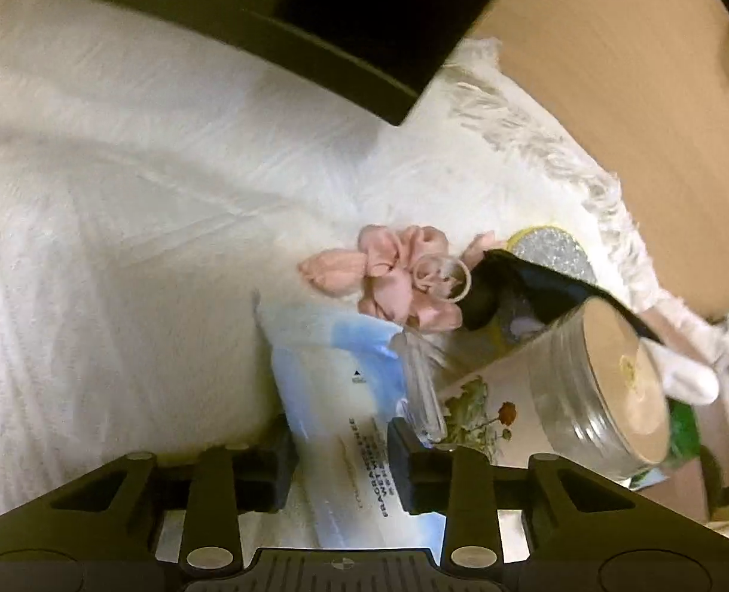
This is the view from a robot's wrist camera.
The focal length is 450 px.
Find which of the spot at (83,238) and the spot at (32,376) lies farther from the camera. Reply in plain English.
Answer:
Probably the spot at (83,238).
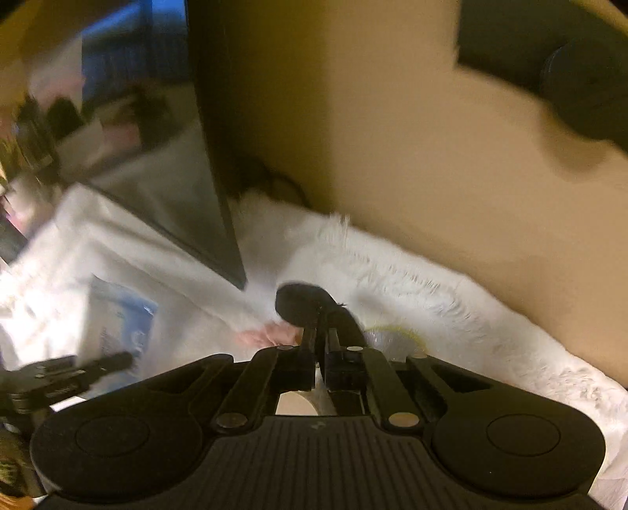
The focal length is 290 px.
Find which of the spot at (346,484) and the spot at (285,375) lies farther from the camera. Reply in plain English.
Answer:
Probably the spot at (285,375).
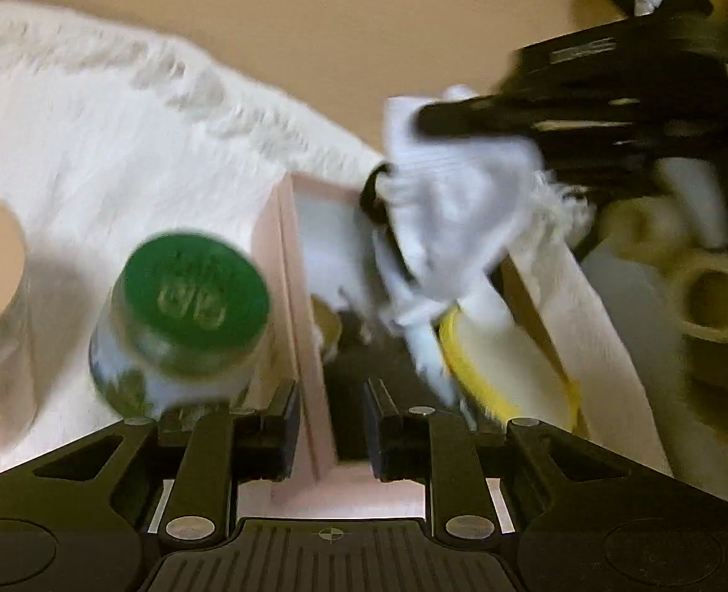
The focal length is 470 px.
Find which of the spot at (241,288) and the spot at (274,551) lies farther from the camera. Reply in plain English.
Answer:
Probably the spot at (241,288).
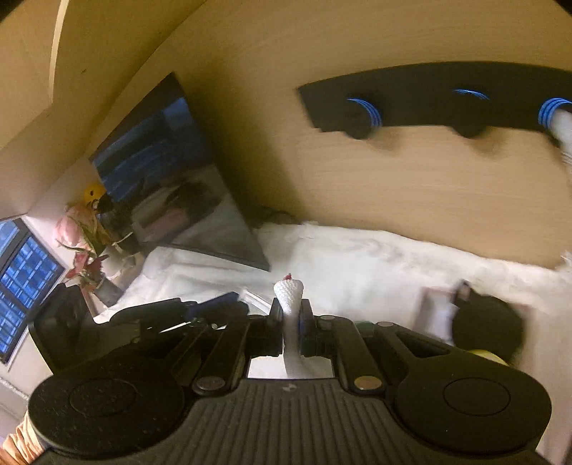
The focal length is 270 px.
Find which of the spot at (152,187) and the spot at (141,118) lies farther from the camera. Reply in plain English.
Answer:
Probably the spot at (152,187).
